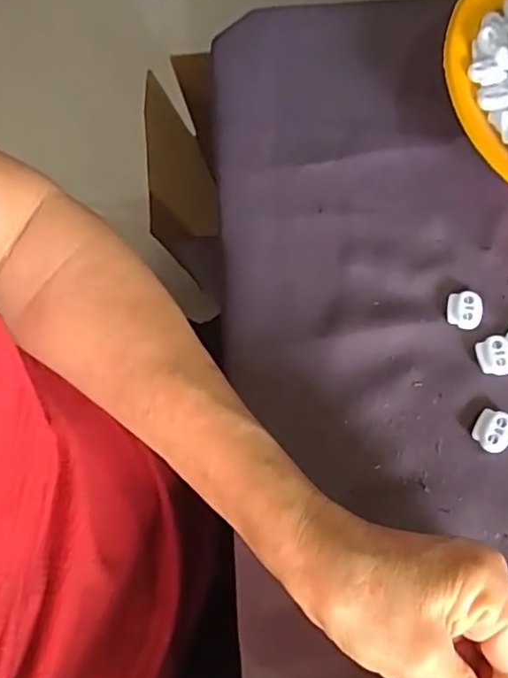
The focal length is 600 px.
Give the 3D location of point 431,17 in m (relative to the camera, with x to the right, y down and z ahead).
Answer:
(0.124, -0.216, 0.405)

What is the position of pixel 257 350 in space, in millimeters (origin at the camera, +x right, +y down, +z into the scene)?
(7, 8, 330)

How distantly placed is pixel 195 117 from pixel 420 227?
0.539m

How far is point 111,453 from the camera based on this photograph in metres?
0.333

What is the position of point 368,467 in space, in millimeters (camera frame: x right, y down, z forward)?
(60, 66, 296)

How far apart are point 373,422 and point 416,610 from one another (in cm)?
11.2

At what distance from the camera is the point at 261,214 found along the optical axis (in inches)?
14.40

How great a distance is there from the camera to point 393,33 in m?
0.408

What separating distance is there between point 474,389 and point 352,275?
95 millimetres

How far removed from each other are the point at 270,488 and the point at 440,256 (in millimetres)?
176

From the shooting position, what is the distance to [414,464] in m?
0.292

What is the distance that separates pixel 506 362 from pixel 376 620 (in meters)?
0.157

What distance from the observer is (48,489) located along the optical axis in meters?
0.299

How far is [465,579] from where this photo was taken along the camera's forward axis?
21.2 cm

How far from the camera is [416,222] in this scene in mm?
348

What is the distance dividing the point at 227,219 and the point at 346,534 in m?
0.207

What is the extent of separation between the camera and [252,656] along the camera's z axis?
272 mm

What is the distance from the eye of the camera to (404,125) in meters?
0.381
